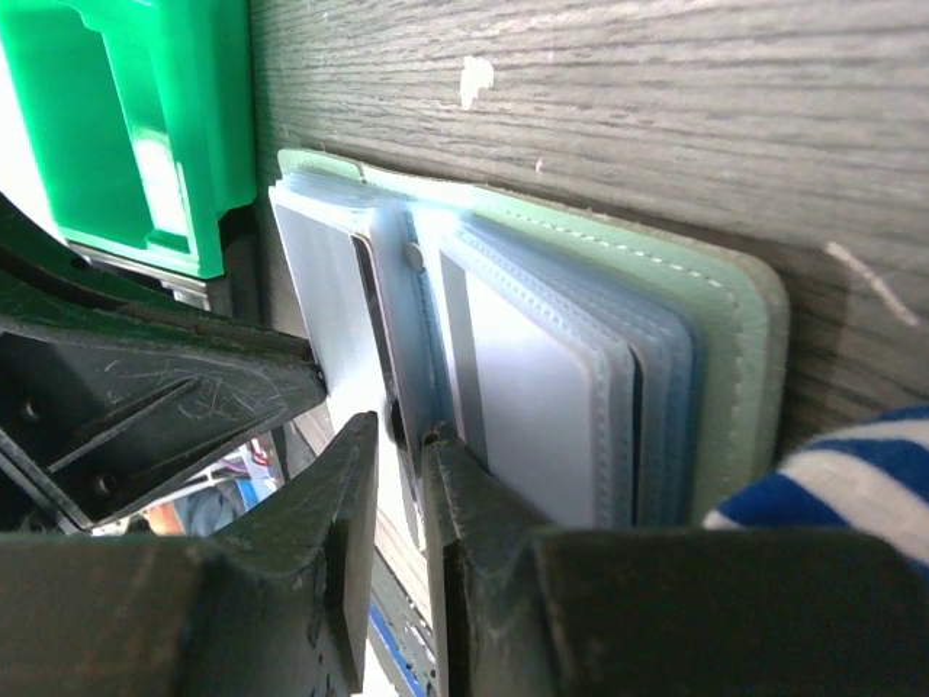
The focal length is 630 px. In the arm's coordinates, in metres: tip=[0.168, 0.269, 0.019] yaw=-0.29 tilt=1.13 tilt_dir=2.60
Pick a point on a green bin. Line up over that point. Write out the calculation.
Green bin: at (129, 68)
Spot straight below the gripper: (397, 432)
Gap right in the image: about -0.107 m
Gap up in the image: about 0.063 m
Image right, in the arm's axes = (cos(yaw), sin(yaw)) = (cos(-0.29), sin(-0.29)) = (0.958, -0.286)
Image up, in the arm's axes = (-sin(yaw), cos(yaw)) = (0.286, 0.958)
Move = gap right * image right + gap up * image up = -0.107 * (0.958, -0.286) + 0.063 * (0.286, 0.958) = (-0.084, 0.091) m
New position = tip + move = (0.168, 0.269) + (-0.084, 0.091) = (0.084, 0.360) m
Distance to move = sqrt((-0.084)^2 + 0.091^2) = 0.124 m
Already lined up (within 0.02 m)? 0.124 >= 0.02, so no
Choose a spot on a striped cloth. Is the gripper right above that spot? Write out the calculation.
Striped cloth: at (916, 478)
Spot straight below the gripper: (397, 432)
Gap right in the image: about 0.088 m
Gap up in the image: about 0.070 m, after correcting for the viewing angle (in raw pixels, the point is below the landing spot)
Image right, in the arm's axes = (cos(yaw), sin(yaw)) = (cos(-0.29), sin(-0.29)) = (0.958, -0.286)
Image up, in the arm's axes = (-sin(yaw), cos(yaw)) = (0.286, 0.958)
Move = gap right * image right + gap up * image up = 0.088 * (0.958, -0.286) + 0.070 * (0.286, 0.958) = (0.104, 0.042) m
New position = tip + move = (0.168, 0.269) + (0.104, 0.042) = (0.272, 0.311) m
Distance to move = sqrt(0.104^2 + 0.042^2) = 0.112 m
Lined up (within 0.02 m)? 0.112 >= 0.02, so no
